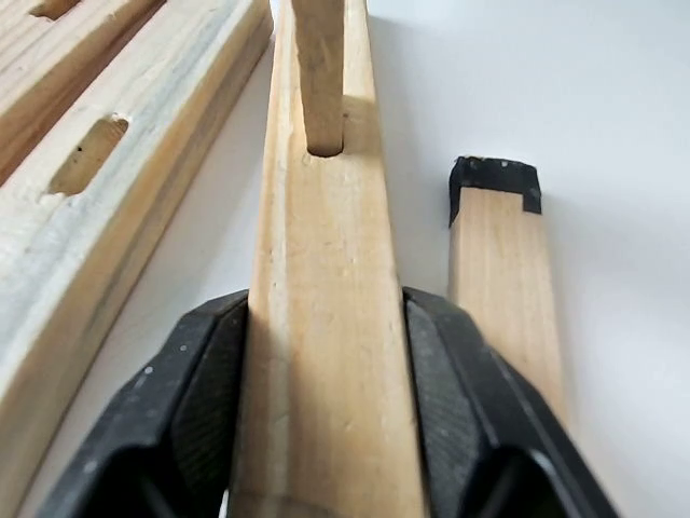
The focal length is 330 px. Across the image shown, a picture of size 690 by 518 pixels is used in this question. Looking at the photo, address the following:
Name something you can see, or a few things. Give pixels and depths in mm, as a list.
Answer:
- leg [325, 325]: 79 mm

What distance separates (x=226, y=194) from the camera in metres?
0.120

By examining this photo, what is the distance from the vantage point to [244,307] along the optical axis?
0.267ft

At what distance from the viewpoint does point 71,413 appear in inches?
3.35

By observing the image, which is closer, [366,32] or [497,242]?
[497,242]

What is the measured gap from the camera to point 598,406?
0.086 metres

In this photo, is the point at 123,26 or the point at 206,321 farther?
the point at 123,26

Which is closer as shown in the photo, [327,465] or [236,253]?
[327,465]

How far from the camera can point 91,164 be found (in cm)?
9.8

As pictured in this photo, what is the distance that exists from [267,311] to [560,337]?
8.3 cm

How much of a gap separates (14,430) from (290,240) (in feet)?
0.244

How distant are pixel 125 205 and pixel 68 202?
0.049 feet

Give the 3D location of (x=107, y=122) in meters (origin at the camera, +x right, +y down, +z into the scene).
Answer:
(-0.074, -0.050, 0.104)

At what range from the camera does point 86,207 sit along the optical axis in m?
0.088

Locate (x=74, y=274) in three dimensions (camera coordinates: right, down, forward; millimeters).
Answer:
(-64, -1, 79)

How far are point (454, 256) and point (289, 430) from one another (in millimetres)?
67

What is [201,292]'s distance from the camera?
0.103 meters

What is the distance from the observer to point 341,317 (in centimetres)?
8.0
